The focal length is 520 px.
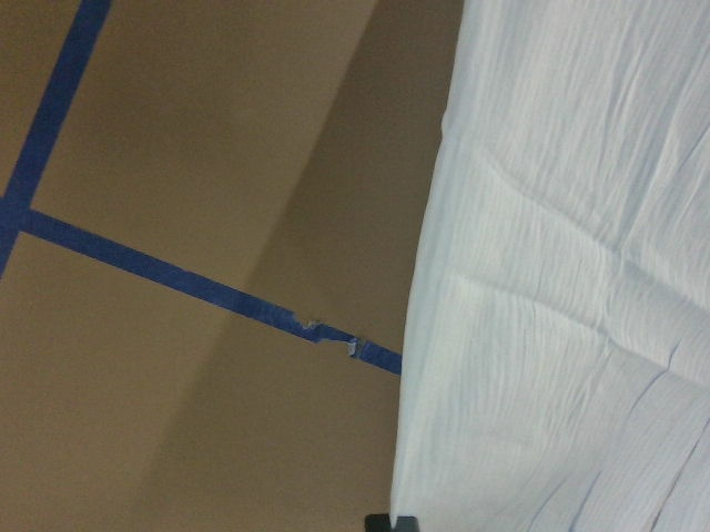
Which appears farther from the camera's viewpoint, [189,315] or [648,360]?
[648,360]

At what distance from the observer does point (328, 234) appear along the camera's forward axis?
0.233m

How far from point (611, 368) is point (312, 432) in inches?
6.02

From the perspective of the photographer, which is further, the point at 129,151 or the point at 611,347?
the point at 611,347

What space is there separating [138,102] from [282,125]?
2.25 inches

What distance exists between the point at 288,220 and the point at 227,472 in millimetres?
124

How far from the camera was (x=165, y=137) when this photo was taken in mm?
210

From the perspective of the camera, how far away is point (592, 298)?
25.1 cm

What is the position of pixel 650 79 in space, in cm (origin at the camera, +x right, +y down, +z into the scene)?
(14.0, -9.0, 24.3)

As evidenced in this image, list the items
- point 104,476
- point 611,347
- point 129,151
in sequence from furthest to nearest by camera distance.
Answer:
1. point 611,347
2. point 104,476
3. point 129,151

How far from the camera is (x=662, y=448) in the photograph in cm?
27.8

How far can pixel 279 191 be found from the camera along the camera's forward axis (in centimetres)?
22.4

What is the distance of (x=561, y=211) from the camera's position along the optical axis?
0.792ft

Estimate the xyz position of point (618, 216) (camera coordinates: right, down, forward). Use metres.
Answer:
(0.128, -0.025, 0.251)

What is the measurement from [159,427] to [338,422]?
0.083m

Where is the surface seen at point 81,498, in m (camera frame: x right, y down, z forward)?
(-0.124, 0.104, 0.233)

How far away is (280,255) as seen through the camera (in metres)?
0.230

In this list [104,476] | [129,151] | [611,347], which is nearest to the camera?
[129,151]

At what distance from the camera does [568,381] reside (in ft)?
0.825

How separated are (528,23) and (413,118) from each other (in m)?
0.063

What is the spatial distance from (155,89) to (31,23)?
4.8 centimetres

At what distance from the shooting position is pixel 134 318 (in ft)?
0.728

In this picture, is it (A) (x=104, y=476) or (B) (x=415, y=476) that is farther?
(A) (x=104, y=476)
